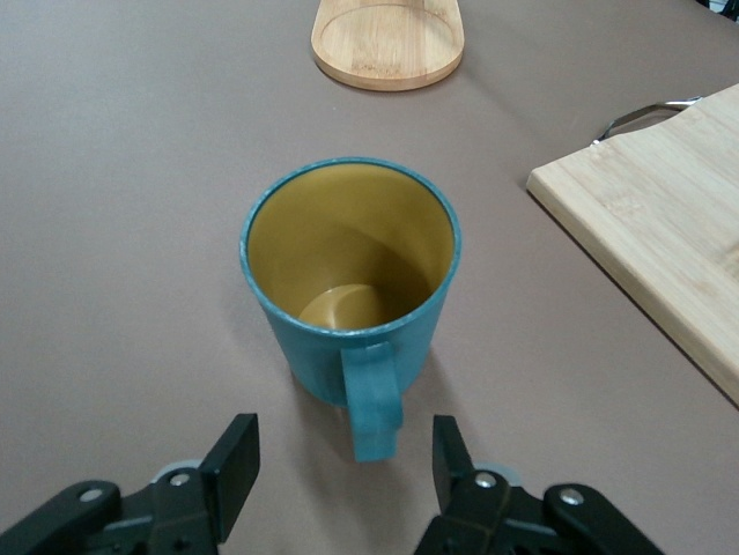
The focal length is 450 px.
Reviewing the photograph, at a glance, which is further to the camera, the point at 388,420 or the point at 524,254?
the point at 524,254

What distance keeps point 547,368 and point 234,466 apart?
17.5cm

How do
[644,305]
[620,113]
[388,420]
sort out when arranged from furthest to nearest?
[620,113], [644,305], [388,420]

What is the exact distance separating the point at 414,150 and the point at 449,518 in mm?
284

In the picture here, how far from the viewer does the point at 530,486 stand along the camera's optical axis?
0.208m

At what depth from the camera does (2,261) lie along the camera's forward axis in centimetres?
28.1

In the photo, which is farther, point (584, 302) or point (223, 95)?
point (223, 95)

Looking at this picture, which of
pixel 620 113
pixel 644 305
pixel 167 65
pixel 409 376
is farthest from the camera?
pixel 167 65

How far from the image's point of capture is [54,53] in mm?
410

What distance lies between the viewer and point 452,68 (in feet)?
1.267

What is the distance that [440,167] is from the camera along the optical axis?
32.6cm

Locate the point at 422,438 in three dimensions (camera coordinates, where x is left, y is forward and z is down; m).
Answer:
(-0.026, 0.221, 0.080)

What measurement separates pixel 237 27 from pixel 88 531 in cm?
45.6

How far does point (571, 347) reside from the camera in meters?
0.247

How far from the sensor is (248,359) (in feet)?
0.803

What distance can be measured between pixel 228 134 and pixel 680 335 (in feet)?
1.086

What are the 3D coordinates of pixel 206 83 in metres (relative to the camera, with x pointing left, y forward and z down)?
(0.139, 0.383, -0.165)

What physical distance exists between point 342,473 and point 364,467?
1.1 centimetres

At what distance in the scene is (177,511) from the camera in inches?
3.79

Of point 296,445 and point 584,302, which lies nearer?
point 296,445

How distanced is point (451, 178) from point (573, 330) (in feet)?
0.439

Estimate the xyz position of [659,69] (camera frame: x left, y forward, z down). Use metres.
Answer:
(-0.257, 0.394, -0.184)

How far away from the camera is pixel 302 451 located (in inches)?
8.57
